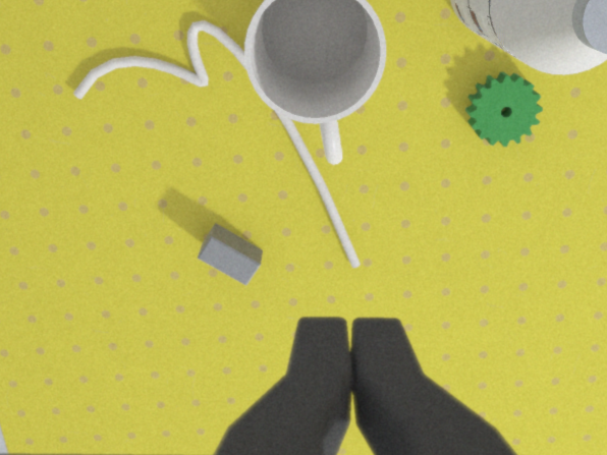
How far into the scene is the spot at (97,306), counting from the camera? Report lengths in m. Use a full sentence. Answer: The spot at (97,306) appears at a camera distance of 0.552 m.
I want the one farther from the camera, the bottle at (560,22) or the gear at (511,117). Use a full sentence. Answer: Of the bottle at (560,22) and the gear at (511,117), the one with the larger depth is the gear.
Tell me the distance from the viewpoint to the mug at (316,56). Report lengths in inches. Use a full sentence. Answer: The distance between the lens and the mug at (316,56) is 18.6 in.
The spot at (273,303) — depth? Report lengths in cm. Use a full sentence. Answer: The camera sees the spot at (273,303) at a depth of 54.9 cm.
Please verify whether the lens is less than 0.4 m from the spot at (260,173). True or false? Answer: false
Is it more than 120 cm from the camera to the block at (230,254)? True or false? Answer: false
